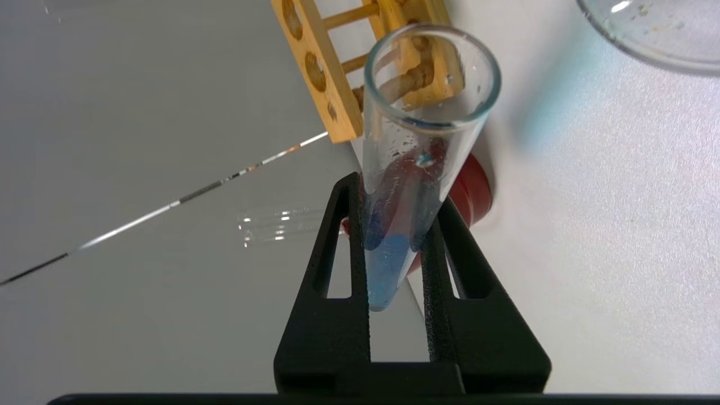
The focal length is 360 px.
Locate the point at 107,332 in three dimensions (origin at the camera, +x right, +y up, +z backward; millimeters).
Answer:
(-245, -130, -353)

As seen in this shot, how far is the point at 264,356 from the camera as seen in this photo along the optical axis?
1.369 ft

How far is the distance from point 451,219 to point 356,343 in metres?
0.049

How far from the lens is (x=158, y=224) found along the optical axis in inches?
14.27

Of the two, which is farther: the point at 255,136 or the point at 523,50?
the point at 255,136

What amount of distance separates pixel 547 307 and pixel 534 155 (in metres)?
0.123

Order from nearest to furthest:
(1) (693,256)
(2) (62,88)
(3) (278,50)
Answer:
(1) (693,256) → (2) (62,88) → (3) (278,50)

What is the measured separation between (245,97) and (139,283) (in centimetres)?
21.8

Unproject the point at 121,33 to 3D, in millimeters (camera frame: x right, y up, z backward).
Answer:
(-219, 155, -334)

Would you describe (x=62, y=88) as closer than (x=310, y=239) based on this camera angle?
Yes

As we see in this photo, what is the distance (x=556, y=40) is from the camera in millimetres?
170

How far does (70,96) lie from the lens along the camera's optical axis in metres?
0.325

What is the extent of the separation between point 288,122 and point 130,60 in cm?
15.8

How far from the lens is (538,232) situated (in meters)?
0.238

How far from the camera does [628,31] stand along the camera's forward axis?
0.369 feet

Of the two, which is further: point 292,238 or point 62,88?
point 292,238

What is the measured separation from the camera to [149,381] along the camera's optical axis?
371mm

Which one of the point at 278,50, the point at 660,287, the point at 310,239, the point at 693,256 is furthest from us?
the point at 310,239

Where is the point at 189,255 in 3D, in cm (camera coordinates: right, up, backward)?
(-17.4, -5.8, -37.7)

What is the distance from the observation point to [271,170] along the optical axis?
40.2cm

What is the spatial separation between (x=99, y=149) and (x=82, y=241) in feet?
0.288

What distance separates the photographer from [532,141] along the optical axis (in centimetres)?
20.8

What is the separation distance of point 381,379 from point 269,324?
0.387 m
